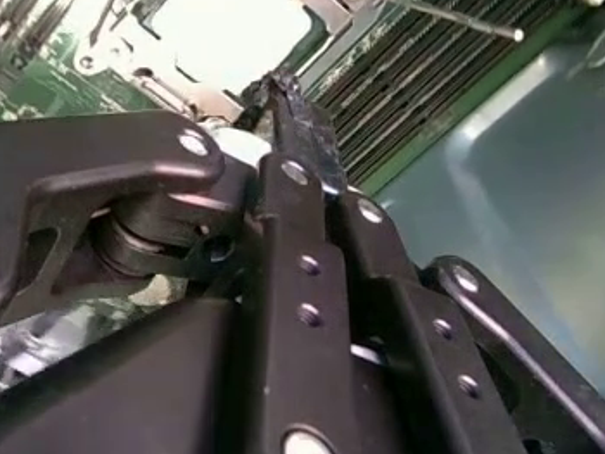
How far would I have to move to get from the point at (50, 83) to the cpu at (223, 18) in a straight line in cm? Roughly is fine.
7 centimeters
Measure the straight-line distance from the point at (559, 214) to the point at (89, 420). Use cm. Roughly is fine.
17 centimeters
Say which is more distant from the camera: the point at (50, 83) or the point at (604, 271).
the point at (50, 83)
